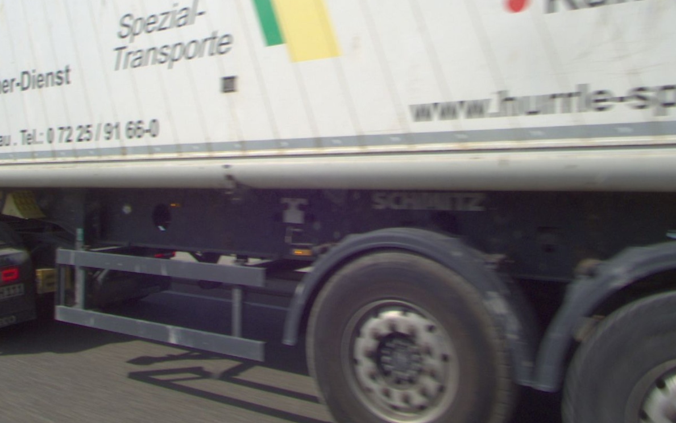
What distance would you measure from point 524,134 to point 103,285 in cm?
363

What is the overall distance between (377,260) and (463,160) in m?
0.74

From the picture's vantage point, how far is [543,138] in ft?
9.23

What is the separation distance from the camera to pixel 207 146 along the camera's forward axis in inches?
129

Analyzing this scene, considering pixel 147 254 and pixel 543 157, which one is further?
pixel 147 254

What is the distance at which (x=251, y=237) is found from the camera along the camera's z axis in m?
3.76

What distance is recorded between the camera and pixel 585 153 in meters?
2.71

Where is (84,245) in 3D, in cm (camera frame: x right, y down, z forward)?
(-239, 30, 513)

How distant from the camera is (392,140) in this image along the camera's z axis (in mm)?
2673

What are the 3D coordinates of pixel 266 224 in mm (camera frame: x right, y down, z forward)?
(-472, 80, 3679)

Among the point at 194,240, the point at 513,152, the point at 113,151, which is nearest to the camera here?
the point at 513,152

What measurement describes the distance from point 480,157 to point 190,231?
85.3 inches

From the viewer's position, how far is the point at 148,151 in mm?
3512

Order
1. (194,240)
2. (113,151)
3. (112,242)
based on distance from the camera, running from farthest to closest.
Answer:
(112,242)
(194,240)
(113,151)

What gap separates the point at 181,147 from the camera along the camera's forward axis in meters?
3.37

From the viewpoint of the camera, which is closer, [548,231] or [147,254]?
[548,231]

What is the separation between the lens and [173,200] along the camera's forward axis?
4061mm

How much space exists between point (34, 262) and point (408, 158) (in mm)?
3139

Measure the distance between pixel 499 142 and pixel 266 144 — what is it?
1258mm

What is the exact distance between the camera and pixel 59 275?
4.37m

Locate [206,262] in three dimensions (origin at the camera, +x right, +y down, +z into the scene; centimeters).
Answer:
(-95, 35, 402)

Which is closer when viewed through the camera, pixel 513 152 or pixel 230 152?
pixel 513 152

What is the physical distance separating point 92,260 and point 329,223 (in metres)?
2.55
